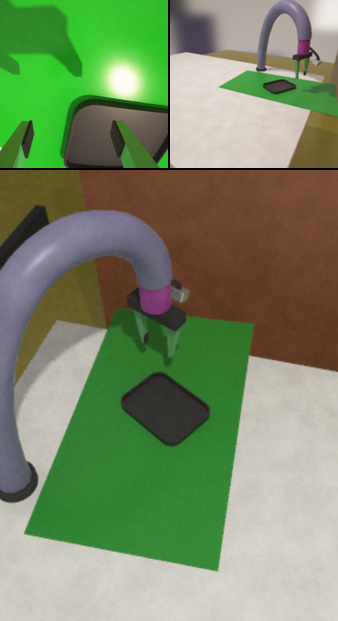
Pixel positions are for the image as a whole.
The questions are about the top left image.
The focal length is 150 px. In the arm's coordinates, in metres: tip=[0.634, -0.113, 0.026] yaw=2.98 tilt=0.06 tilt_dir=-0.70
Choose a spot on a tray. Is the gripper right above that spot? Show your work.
Tray: pixel (97, 128)
Where the gripper would land: (73, 91)
Gap right in the image ≈ 0.036 m
Gap up in the image ≈ -0.056 m
Image right, in the arm's axes = (cos(yaw), sin(yaw)) = (cos(2.98), sin(2.98)) = (-0.987, 0.161)
Image up, in the arm's axes = (-sin(yaw), cos(yaw)) = (-0.161, -0.987)
Move = gap right * image right + gap up * image up = 0.036 * (-0.987, 0.161) + (-0.056) * (-0.161, -0.987) = (-0.027, 0.061) m
New position = tip + move = (0.634, -0.113) + (-0.027, 0.061) = (0.607, -0.052) m
Distance to move = sqrt((-0.027)^2 + 0.061^2) = 0.067 m
Lined up (within 0.02 m)? 0.067 >= 0.02, so no
